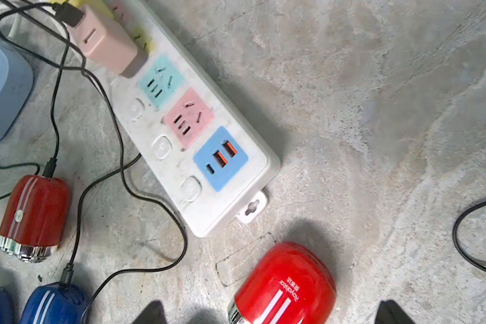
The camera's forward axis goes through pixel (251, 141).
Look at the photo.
(1) How far is the red shaver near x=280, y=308 from the fingertips along the camera's axes (x right, y down, z forward)? Express x, y, z in centimeters as the signed offset from the fingertips to it.
Solution: (1.0, 5.1, 10.9)
(2) from the fingertips to the white power strip, what's the x, y, z offset in centimeters? axes are x right, y down, z forward.
Solution: (-4.0, -3.5, 14.2)
